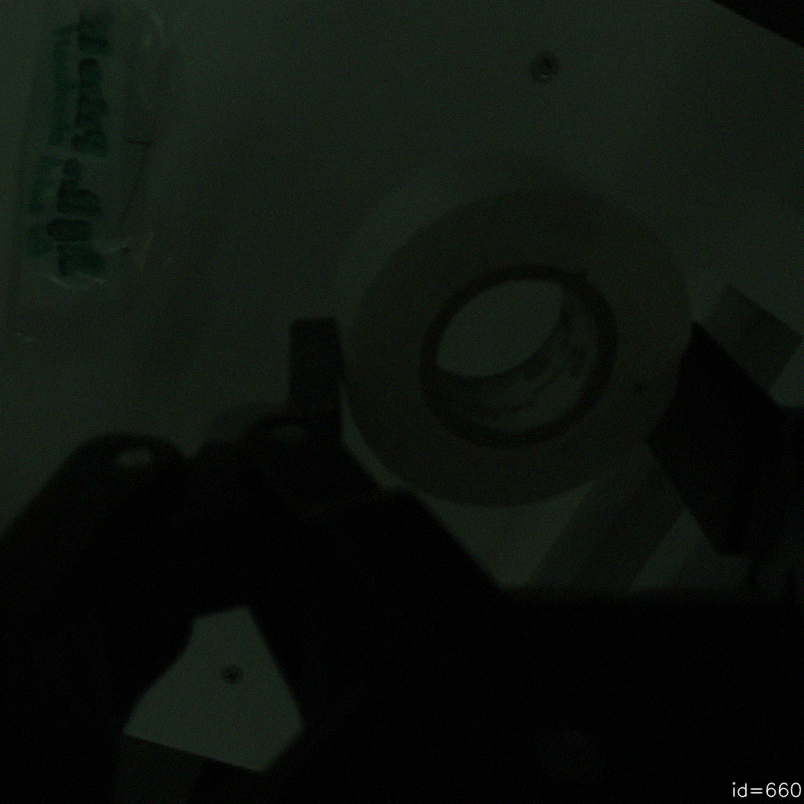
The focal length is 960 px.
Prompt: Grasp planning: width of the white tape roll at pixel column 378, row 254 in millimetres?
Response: 57mm wide.

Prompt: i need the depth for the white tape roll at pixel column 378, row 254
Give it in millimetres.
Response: Its depth is about 155mm.

